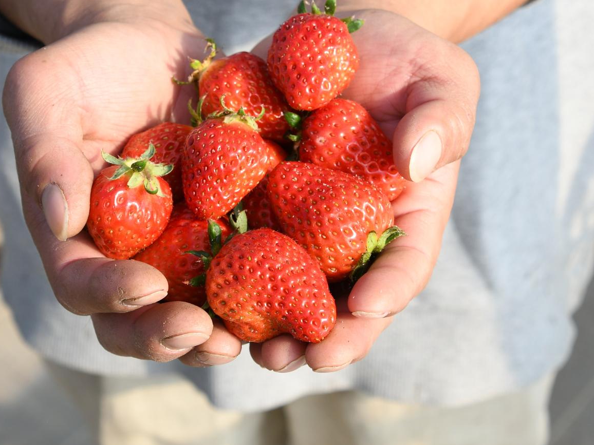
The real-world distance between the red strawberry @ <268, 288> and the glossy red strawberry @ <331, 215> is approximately 3.5 cm.
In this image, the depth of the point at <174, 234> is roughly 52.4 cm.
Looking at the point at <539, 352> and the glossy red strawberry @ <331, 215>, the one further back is the point at <539, 352>.
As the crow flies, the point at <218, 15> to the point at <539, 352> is 19.6 cm.
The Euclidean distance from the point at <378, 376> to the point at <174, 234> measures 13.8 cm.
